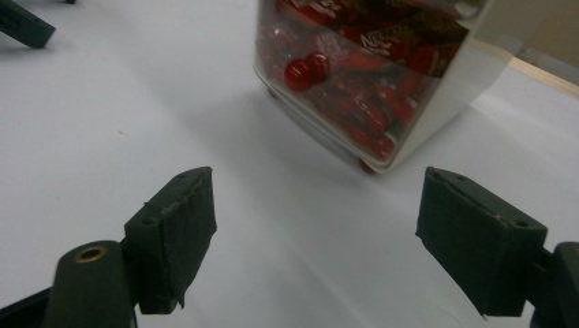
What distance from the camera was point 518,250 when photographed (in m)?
0.064

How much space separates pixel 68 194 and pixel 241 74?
0.493 feet

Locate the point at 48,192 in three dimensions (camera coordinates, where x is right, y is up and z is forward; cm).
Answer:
(-12.7, -1.5, 15.5)

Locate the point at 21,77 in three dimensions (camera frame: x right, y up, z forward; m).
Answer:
(-0.190, 0.061, 0.209)

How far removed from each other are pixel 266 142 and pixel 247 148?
0.046 feet

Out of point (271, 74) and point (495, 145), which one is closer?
point (271, 74)

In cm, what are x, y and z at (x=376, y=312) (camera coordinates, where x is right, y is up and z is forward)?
(4.1, -7.0, 13.8)

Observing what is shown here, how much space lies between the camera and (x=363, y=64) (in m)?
0.150

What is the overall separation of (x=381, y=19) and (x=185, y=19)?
217 mm

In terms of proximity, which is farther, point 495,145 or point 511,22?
point 495,145

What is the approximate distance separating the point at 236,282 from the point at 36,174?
4.96 inches

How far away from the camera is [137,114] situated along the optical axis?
0.662ft

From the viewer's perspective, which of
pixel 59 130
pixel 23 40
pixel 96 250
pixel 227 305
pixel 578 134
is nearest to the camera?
pixel 96 250

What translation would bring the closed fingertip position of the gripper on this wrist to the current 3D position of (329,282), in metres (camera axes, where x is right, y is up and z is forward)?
(0.011, -0.051, 0.032)

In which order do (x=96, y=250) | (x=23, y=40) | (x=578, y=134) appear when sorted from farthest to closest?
1. (x=578, y=134)
2. (x=23, y=40)
3. (x=96, y=250)

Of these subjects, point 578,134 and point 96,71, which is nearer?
point 96,71

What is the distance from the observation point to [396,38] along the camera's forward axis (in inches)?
5.98

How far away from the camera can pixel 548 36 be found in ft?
4.814

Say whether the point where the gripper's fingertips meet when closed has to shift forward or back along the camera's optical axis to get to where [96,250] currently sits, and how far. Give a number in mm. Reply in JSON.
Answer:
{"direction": "back", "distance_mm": 50}

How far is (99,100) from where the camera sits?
0.673 feet

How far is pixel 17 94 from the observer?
0.197 m

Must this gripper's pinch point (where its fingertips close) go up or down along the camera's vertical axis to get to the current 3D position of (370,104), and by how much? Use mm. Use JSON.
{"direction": "up", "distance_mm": 38}

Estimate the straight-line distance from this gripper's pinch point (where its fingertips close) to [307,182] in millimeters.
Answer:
71

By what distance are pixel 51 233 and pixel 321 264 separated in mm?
132

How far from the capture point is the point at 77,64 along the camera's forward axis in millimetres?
228

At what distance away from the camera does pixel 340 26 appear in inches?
6.28

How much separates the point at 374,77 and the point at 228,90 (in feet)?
0.404
